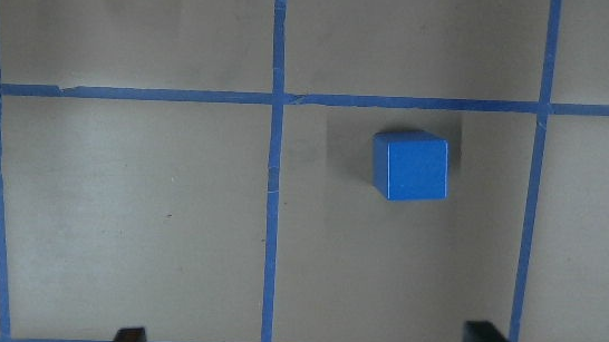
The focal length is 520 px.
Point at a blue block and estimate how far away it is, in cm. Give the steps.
Location: (409, 164)
Edges: (371, 165), (448, 165)
Size in pixels = 448 - 371 = 77 px
True size ≈ 6.6 cm
Distance = focal length · true size / size in pixels = 520 · 6.6 / 77 = 44.6 cm
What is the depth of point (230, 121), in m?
0.454
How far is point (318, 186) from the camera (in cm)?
46.5
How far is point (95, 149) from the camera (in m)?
0.456
